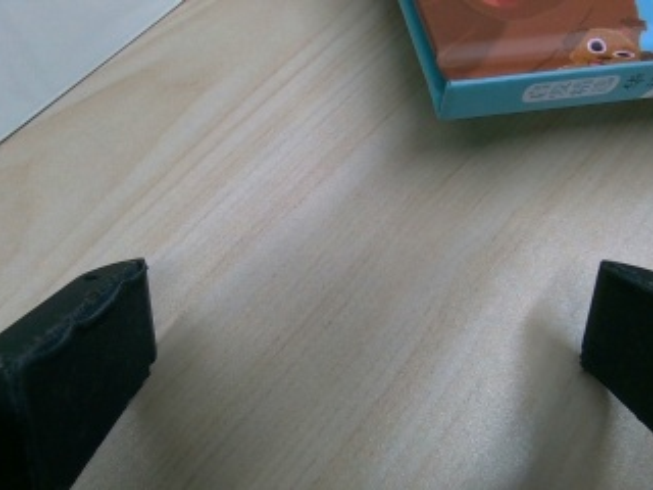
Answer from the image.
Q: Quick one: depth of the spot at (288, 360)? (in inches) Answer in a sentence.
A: Looking through the camera, the spot at (288, 360) is about 3.8 in away.
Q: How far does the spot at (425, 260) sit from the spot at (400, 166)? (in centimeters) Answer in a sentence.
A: The Euclidean distance from the spot at (400, 166) to the spot at (425, 260) measures 2.8 cm.
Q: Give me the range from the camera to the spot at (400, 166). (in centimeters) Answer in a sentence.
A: Looking through the camera, the spot at (400, 166) is about 11.9 cm away.
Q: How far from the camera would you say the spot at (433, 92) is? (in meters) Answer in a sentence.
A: The distance from the camera to the spot at (433, 92) is 0.093 m.
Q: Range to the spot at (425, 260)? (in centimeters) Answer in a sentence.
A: The spot at (425, 260) appears at a camera distance of 10.7 cm.
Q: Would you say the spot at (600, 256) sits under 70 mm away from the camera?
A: no
